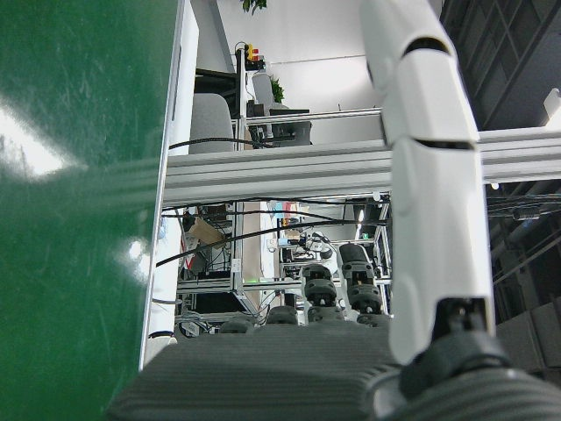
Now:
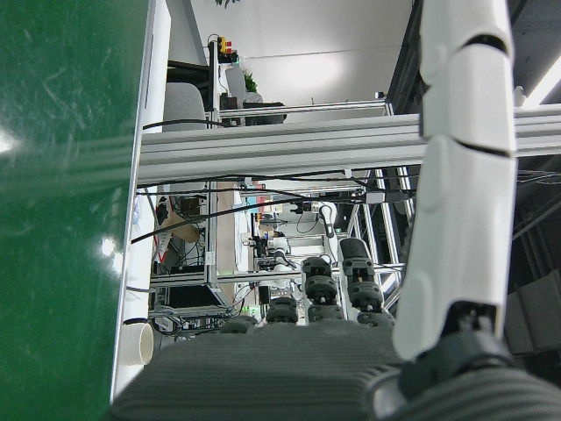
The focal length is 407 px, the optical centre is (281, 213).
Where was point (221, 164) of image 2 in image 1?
[244, 187]
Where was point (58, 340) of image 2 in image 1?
[76, 390]
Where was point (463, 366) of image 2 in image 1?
on the gripper
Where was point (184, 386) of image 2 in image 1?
on the gripper
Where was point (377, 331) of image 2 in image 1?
on the gripper
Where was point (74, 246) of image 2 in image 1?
[93, 290]
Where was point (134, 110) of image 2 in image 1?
[157, 141]
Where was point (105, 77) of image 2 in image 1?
[128, 113]
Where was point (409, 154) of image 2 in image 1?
hidden
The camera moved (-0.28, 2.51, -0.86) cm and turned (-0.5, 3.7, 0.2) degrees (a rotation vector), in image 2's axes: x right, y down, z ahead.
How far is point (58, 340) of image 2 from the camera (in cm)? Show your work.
In image 1: (76, 390)
Lens distortion: small
Without the rotation = (76, 390) rotated by (0.5, -3.7, -0.2) degrees = (43, 393)
Disparity in y = 393 − 340 = 53 px
Pixels from centre = 393 − 213 = 180 px
Depth = (focal length × move down − pixels from centre × move ahead) / disparity = (407 × 2.51 − 180 × (-0.86)) / 53 = (1021.57 − (-154.8)) / 53 = 1176.37 / 53 = 22.2 cm
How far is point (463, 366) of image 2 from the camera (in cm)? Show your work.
In image 1: it moves with the camera, so can't triangulate
Estimated depth ≈ 6.3 cm
